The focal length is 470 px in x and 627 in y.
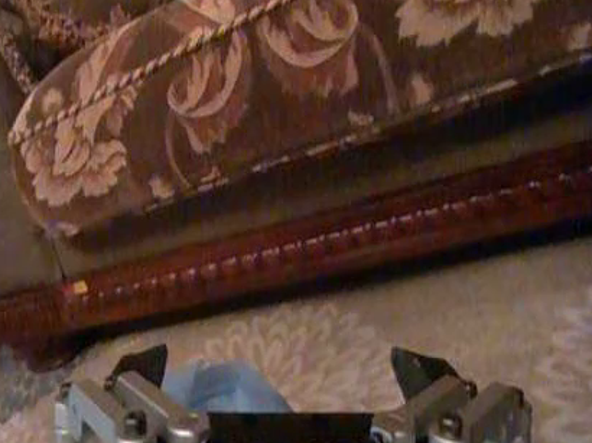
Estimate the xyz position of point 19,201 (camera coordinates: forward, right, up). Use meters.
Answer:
(0.842, -0.526, 0.029)

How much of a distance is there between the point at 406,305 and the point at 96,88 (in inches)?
22.88

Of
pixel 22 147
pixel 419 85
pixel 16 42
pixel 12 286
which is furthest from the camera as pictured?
pixel 12 286

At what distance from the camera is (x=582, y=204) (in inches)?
28.99

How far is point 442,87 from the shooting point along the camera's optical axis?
2.021ft

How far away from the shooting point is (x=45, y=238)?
872mm

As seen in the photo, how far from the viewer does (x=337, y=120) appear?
646mm

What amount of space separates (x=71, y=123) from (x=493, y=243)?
752mm

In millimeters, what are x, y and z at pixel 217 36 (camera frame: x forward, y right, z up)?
(649, -112, 195)

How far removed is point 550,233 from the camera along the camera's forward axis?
869 millimetres

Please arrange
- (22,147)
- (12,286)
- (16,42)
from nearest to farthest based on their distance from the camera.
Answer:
(22,147), (16,42), (12,286)

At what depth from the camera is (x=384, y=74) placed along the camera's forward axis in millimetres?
623

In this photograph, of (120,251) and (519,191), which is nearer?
(519,191)

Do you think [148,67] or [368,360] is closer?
[148,67]

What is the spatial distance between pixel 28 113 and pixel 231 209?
36.1cm

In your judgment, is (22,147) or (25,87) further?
(25,87)

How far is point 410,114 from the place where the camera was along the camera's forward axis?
0.63 m

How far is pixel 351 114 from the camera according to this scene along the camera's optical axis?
2.102 feet

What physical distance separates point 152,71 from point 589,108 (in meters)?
0.63

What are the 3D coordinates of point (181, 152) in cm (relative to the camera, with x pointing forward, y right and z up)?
(69.1, -17.4, 7.8)

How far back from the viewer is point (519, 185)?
742 millimetres

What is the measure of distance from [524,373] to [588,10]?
0.35m

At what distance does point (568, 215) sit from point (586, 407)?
0.759 ft
